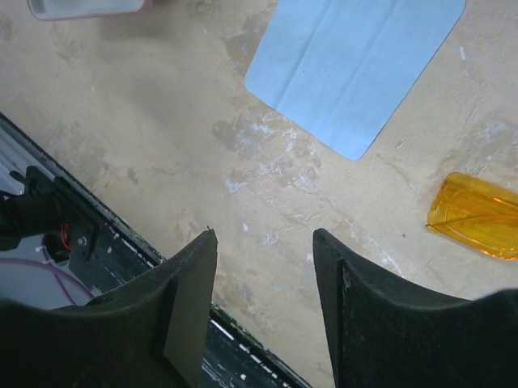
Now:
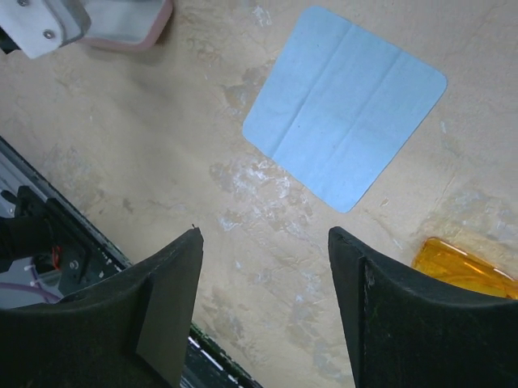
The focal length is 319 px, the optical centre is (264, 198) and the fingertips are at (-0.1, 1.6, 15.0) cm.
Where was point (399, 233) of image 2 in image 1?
[416, 176]
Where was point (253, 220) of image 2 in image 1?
[259, 177]
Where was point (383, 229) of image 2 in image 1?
[398, 174]
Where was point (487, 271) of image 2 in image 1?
[516, 209]
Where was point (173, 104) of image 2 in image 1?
[173, 64]
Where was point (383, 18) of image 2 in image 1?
out of view
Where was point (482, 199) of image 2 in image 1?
[509, 129]
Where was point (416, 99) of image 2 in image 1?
[431, 24]
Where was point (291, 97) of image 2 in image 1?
[294, 40]
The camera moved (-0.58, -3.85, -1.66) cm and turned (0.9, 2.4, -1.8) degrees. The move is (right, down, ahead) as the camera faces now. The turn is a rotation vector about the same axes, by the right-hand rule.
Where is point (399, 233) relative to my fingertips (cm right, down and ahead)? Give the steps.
Match in image 1: (416, 176)
Lens distortion: small
Without the rotation = (416, 176) rotated by (-0.9, -2.4, 1.8) degrees = (400, 186)
Shift in y = 186 - 233 = -47 px
Pixels from centre = 186 - 198 = -12 px
Depth = (focal length × move down - pixels from centre × move ahead) / shift = (319 × (-3.85) - (-12) × (-1.66)) / (-47) = (-1228.15 - 19.92) / (-47) = -1248.07 / (-47) = 26.6 cm
Right of the camera = (x - centre x) × depth / focal length = (399 - 264) × 26.6 / 319 = 11.3 cm
Down from the camera = (y - centre y) × depth / focal length = (233 - 198) × 26.6 / 319 = 2.9 cm
Offset = (right, down, depth) - fingertips = (11.3, 2.9, 26.6) - (-0.1, 1.6, 15.0) = (11.4, 1.3, 11.6) cm
Would the fingertips close on that exact spot? no
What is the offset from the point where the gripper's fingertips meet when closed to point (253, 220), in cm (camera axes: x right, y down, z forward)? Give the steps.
Match in image 1: (259, 177)
Lens distortion: small
Without the rotation = (259, 177) rotated by (-0.9, -2.4, 1.8) degrees = (246, 182)
Shift in y = 182 - 220 = -38 px
Pixels from centre = 182 - 198 = -16 px
Depth = (focal length × move down - pixels from centre × move ahead) / shift = (319 × (-3.85) - (-16) × (-1.66)) / (-38) = (-1228.15 - 26.56) / (-38) = -1254.71 / (-38) = 33.0 cm
Right of the camera = (x - centre x) × depth / focal length = (253 - 264) × 33.0 / 319 = -1.1 cm
Down from the camera = (y - centre y) × depth / focal length = (220 - 198) × 33.0 / 319 = 2.3 cm
Offset = (right, down, depth) - fingertips = (-1.1, 2.3, 33.0) - (-0.1, 1.6, 15.0) = (-1.0, 0.7, 18.0) cm
Would the fingertips close on that exact spot? no
